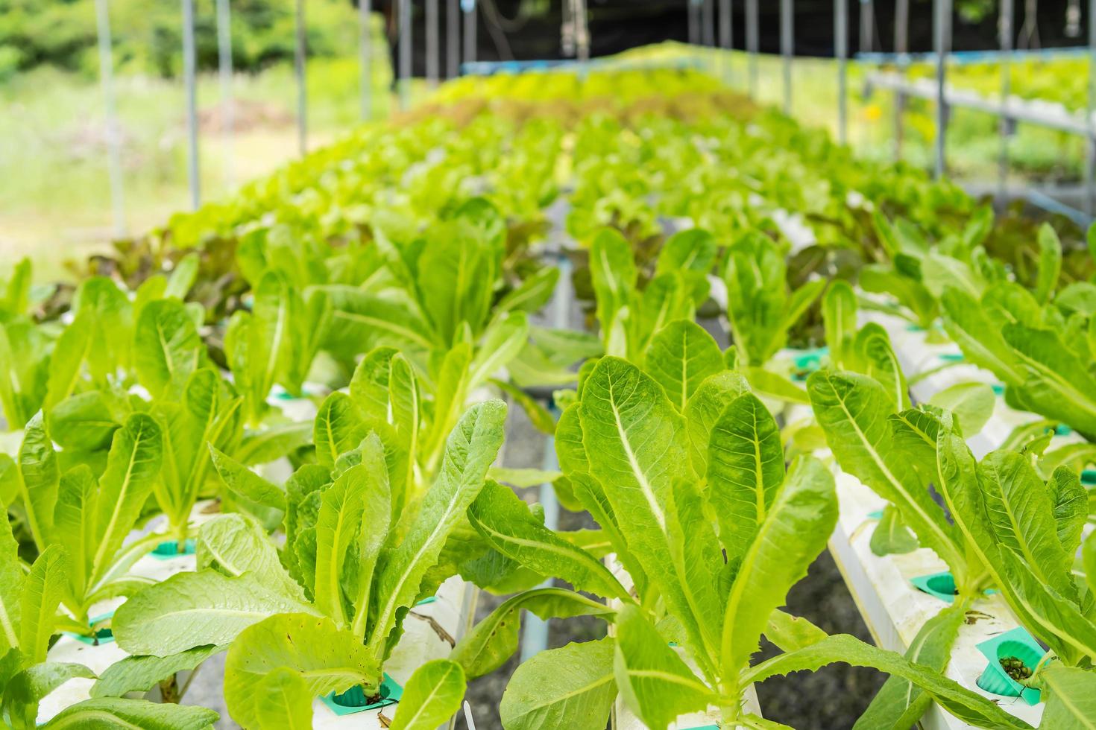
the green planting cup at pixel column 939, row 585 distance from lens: 1173 mm
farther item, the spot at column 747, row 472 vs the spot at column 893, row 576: The spot at column 893, row 576
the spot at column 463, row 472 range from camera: 1056 mm
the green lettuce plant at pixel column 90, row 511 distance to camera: 1152 mm
